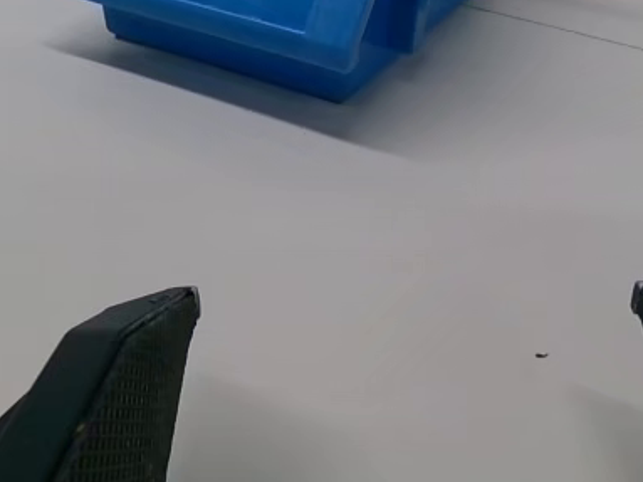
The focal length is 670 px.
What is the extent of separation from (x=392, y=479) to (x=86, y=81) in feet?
0.567

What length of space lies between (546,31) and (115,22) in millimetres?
175

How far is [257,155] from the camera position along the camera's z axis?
196 mm

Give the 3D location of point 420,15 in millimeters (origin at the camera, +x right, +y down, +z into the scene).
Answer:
(32, -72, 210)

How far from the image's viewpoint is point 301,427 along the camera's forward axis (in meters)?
0.119

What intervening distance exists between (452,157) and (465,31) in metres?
0.099

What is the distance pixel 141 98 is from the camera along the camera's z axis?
0.716ft

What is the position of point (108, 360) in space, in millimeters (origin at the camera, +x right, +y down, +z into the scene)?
(-23, 13, 73)

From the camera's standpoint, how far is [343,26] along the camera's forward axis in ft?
0.589

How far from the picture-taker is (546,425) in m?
0.122

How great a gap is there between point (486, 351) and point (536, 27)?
19.3 centimetres

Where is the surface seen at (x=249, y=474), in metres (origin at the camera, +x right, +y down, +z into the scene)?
(-0.012, 0.039, 0.110)

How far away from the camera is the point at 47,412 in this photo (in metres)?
0.066

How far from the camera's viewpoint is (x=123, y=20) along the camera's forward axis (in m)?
0.233

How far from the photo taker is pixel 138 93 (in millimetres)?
221

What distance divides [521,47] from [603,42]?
4.0cm

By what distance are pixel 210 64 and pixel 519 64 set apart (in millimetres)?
116

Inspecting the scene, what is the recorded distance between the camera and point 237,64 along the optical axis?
0.226m
